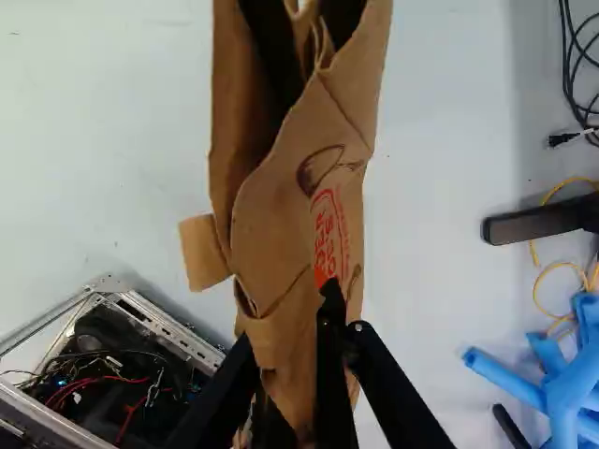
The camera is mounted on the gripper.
Tell me the distance from the viewpoint to the floor at (450, 122).
Answer: 47.5 cm
Quick one: pixel (330, 380) or pixel (446, 393), which is farther out from the camera?
Answer: pixel (446, 393)
dist pixel (330, 380) to the floor at (450, 122)?
Answer: 56.9 cm
